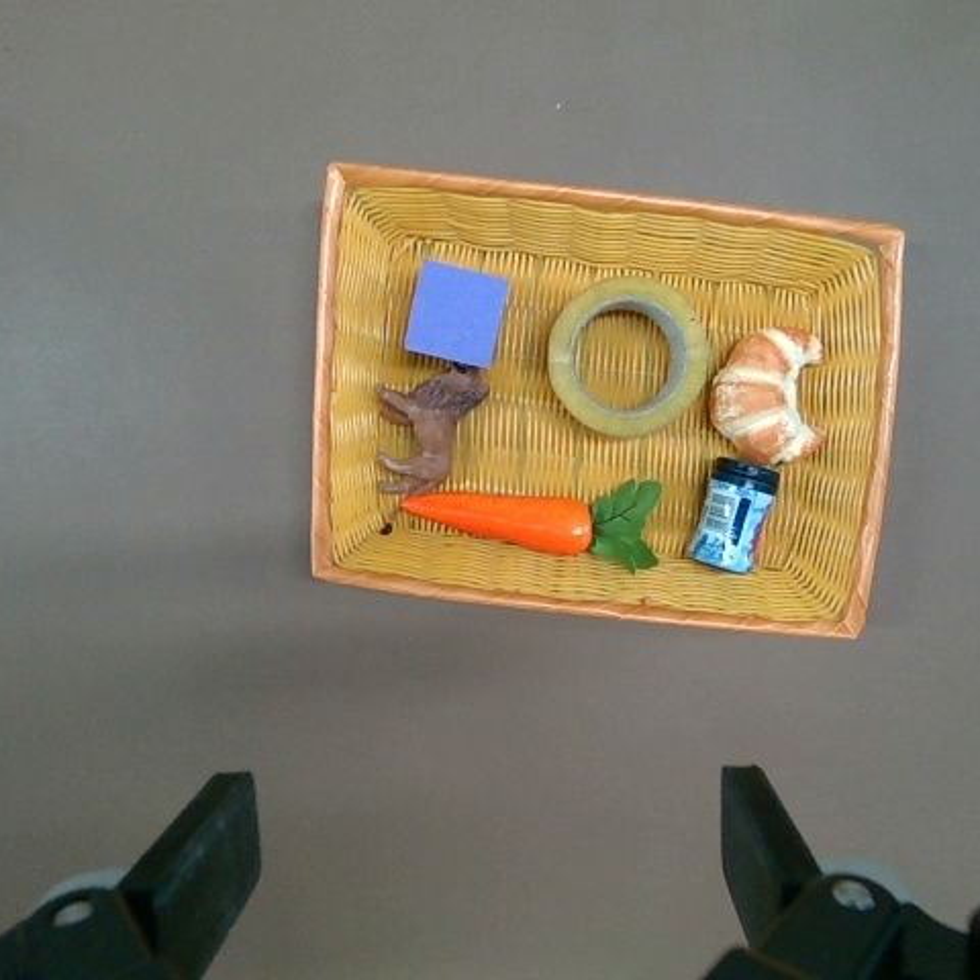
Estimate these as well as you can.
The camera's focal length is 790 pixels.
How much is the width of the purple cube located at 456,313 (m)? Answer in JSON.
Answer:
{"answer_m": 0.063}
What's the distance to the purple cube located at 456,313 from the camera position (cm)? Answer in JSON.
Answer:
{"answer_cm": 52.8}
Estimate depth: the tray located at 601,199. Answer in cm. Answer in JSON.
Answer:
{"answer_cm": 51.9}
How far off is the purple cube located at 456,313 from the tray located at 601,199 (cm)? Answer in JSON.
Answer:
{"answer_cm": 12.1}
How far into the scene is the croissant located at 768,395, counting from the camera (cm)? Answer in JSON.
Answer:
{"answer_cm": 55.6}
